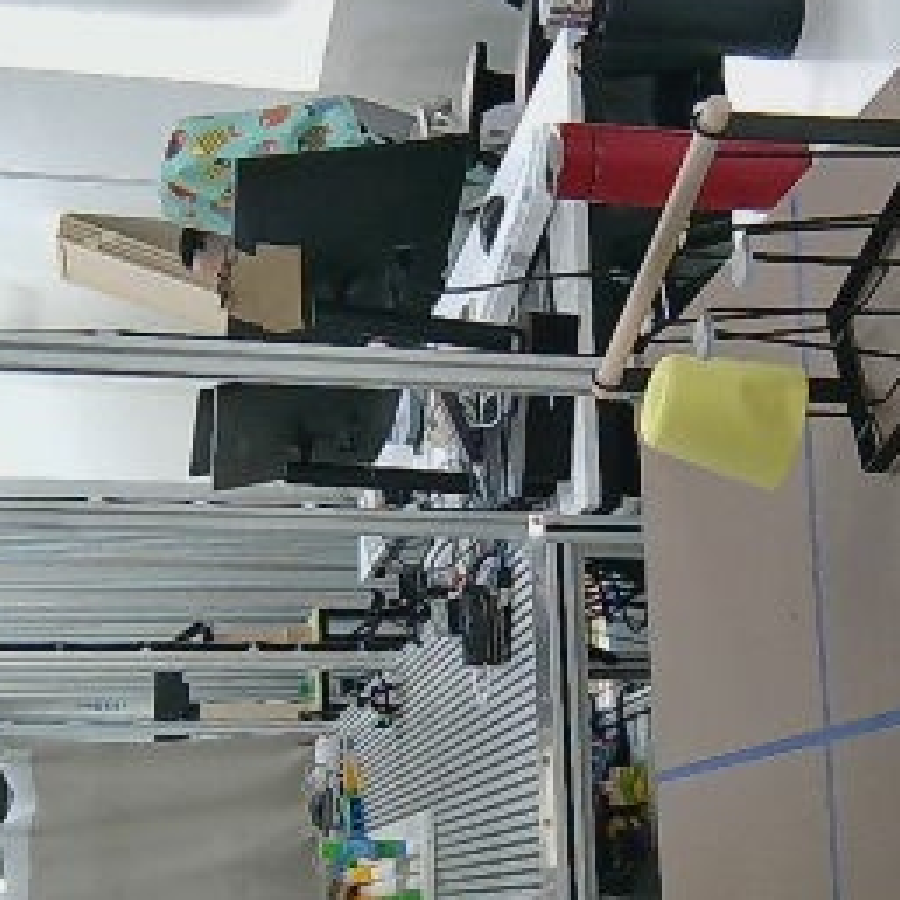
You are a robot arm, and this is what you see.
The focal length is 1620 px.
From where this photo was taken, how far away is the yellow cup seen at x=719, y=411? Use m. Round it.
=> Roughly 0.95 m.
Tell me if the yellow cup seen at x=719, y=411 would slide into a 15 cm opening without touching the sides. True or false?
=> True.
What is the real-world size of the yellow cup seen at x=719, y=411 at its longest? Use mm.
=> Maybe 95 mm.
